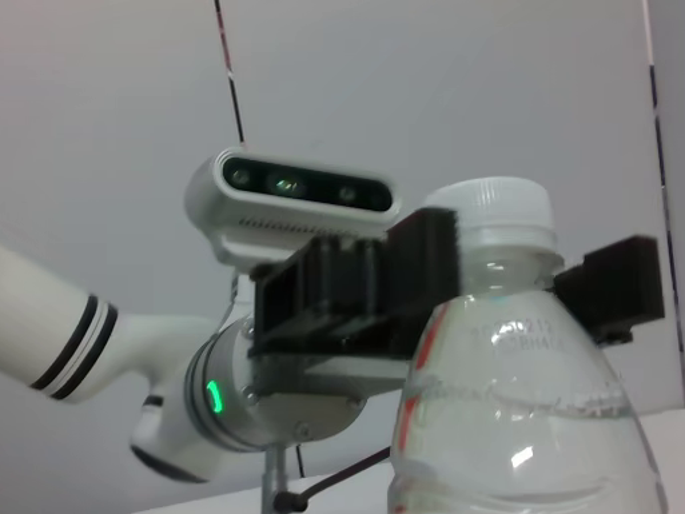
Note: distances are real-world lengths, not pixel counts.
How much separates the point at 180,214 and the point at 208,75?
133mm

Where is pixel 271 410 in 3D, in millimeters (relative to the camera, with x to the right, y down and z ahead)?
(-28, 61, 318)

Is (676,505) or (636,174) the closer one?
(676,505)

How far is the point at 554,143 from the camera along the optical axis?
804 mm

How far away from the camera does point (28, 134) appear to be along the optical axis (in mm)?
748

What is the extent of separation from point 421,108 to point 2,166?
1.299ft

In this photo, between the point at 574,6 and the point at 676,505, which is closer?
the point at 676,505

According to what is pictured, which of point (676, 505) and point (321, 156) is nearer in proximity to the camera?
point (676, 505)

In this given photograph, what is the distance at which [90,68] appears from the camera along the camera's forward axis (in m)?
0.747

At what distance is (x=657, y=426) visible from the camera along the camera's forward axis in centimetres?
80.6

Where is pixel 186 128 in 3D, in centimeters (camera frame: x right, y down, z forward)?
(-14.8, -12.1, 76.6)

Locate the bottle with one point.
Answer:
[521,450]

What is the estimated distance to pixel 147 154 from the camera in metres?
0.765

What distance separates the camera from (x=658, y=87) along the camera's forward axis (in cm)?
80.2

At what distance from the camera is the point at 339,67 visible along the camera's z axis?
30.42 inches

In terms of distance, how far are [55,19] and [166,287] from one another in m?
0.264

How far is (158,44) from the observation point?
75.2cm

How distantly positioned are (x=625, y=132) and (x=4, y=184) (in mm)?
597
